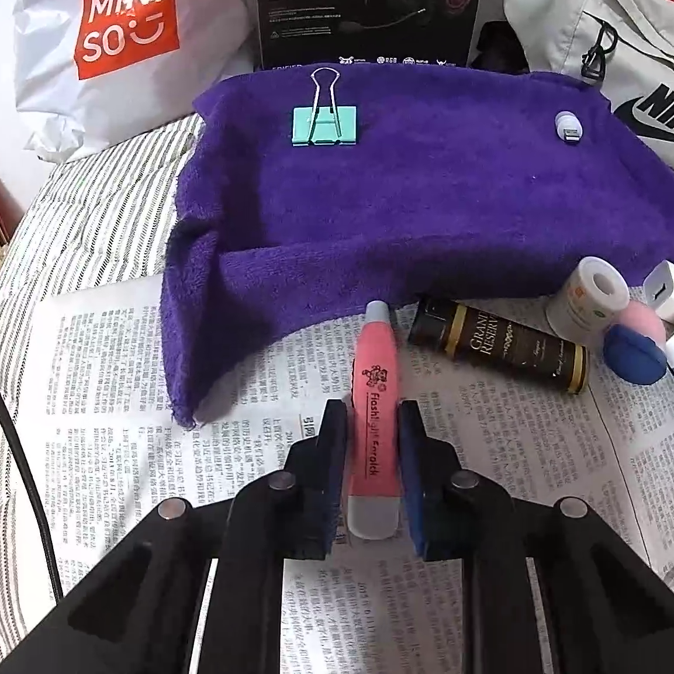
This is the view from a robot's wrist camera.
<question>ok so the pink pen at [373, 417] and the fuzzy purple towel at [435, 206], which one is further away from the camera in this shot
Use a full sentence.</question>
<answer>Checking the pink pen at [373, 417] against the fuzzy purple towel at [435, 206], the farther from the camera turns out to be the fuzzy purple towel.</answer>
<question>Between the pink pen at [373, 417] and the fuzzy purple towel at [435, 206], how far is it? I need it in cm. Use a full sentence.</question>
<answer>The fuzzy purple towel at [435, 206] and the pink pen at [373, 417] are 12.0 cm apart.</answer>
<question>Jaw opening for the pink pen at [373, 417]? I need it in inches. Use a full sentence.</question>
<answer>A gripper closing on the pink pen at [373, 417] needs an opening of about 0.6 in.</answer>
